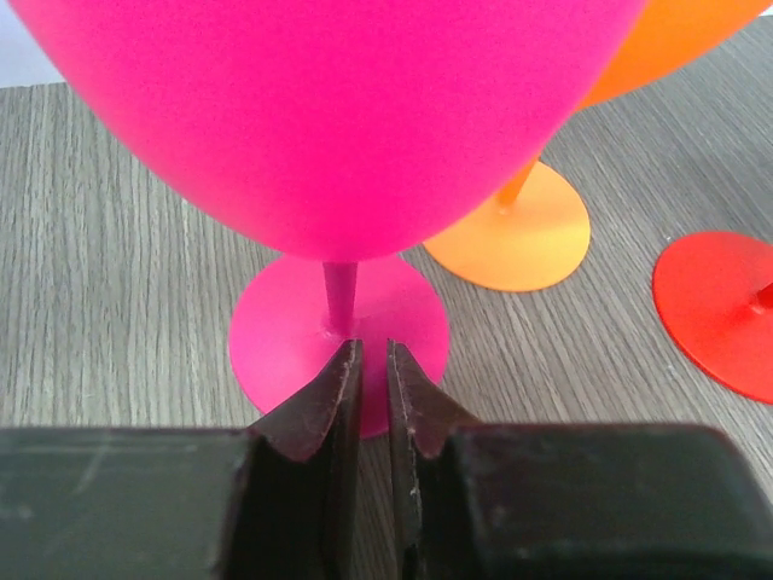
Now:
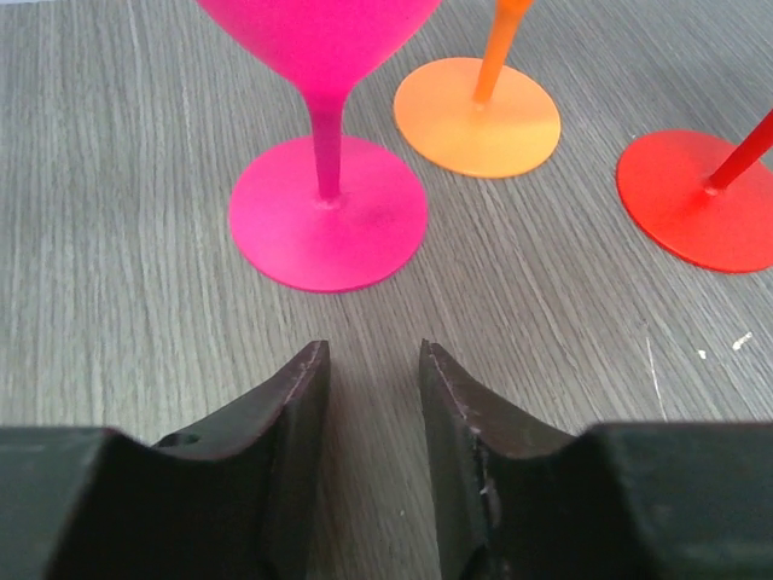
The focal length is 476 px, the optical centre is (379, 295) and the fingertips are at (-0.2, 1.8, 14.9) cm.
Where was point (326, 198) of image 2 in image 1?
[338, 328]
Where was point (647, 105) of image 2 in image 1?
[681, 201]
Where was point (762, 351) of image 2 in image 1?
out of view
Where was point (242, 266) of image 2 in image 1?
[242, 406]
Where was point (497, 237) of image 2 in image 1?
[525, 365]
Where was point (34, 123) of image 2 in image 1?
[19, 228]
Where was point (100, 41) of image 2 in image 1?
[96, 129]
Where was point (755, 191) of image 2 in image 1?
out of view
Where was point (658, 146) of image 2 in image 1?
[695, 251]
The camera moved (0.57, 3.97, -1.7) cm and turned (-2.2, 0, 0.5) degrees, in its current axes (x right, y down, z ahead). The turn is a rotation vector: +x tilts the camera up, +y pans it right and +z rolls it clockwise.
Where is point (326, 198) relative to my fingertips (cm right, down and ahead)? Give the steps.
Same point in image 1: (338, 328)
Lens distortion: small
Without the rotation = (338, 328) rotated by (2.2, 0, -0.5) degrees = (338, 310)
Disparity in y = 310 - 198 = 112 px
Pixels from centre = 310 - 295 = 15 px
Depth = (focal length · move down - pixels from centre · move ahead) / disparity = (476 · 3.97 - 15 · (-1.7)) / 112 = (1889.72 - (-25.5)) / 112 = 1915.22 / 112 = 17.1 cm
Right of the camera = (x - centre x) · depth / focal length = (326 - 379) · 17.1 / 476 = -1.9 cm
Down from the camera = (y - centre y) · depth / focal length = (198 - 295) · 17.1 / 476 = -3.5 cm
Offset = (right, down, depth) - fingertips = (-1.9, -3.5, 17.1) - (-0.2, 1.8, 14.9) = (-1.7, -5.3, 2.2) cm
If I closed now, would that point be between the fingertips? no
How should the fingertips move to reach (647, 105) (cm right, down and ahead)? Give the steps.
Same point in image 1: (681, 201)
Lens distortion: small
Without the rotation = (681, 201) rotated by (2.2, 0, -0.5) degrees = (683, 179)
Disparity in y = 179 - 105 = 74 px
Pixels from centre = 179 - 295 = -116 px
Depth = (focal length · move down - pixels from centre · move ahead) / disparity = (476 · 3.97 - (-116) · (-1.7)) / 74 = (1889.72 - 197.2) / 74 = 1692.52 / 74 = 22.9 cm
Right of the camera ≈ 13.1 cm
Down from the camera ≈ -9.2 cm
Offset = (right, down, depth) - fingertips = (13.1, -9.2, 22.9) - (-0.2, 1.8, 14.9) = (13.3, -11.0, 8.0) cm
If I closed now, would that point be between the fingertips? no
